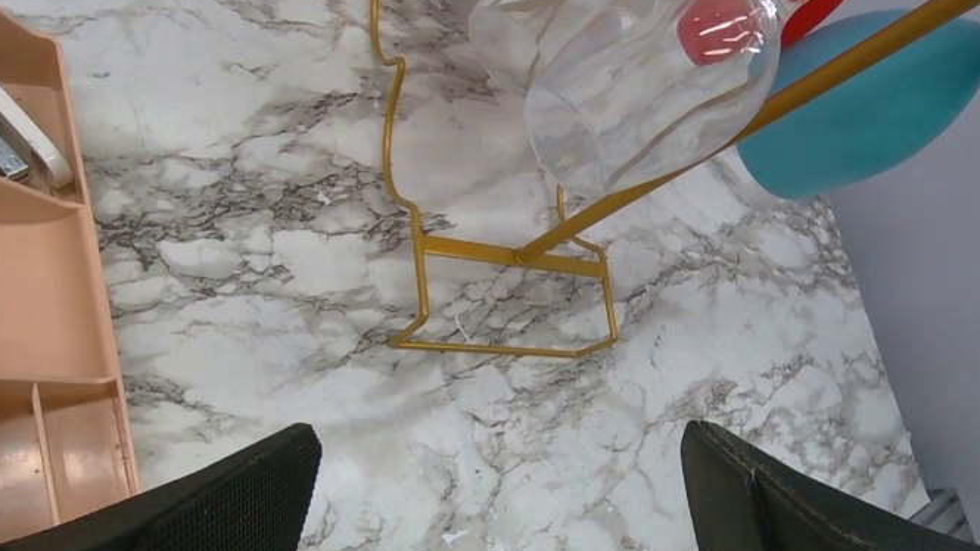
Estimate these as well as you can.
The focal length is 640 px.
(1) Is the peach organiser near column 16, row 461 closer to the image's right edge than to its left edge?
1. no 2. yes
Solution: 1
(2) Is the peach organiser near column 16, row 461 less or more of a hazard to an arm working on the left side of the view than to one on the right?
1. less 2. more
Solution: 2
